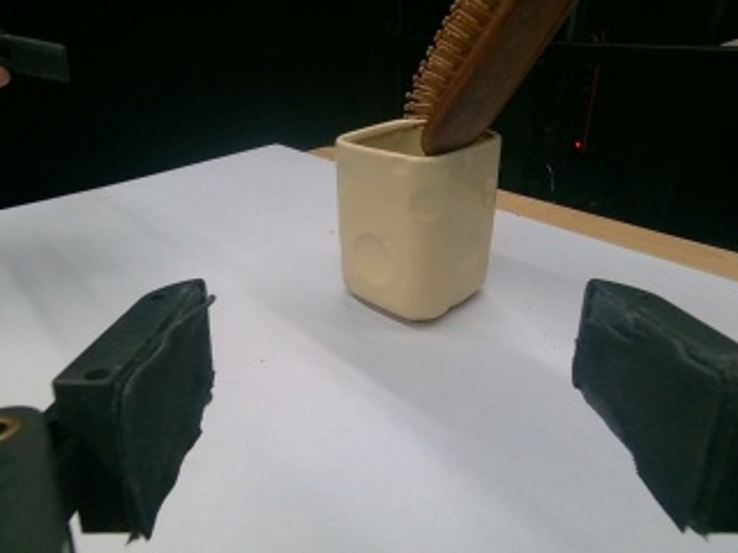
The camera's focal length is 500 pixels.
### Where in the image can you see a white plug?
Not in view.

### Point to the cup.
[418, 220]

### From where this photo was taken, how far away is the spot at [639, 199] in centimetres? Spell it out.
One hundred sixty-five centimetres.

